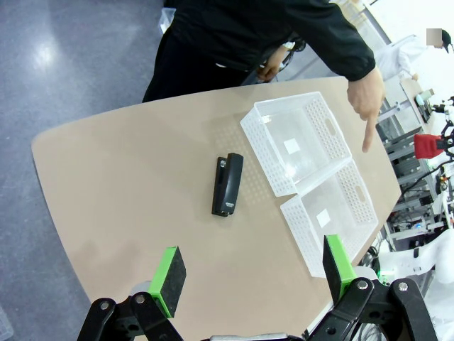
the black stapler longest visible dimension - 11.7 cm.
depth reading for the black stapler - 47.0 cm.
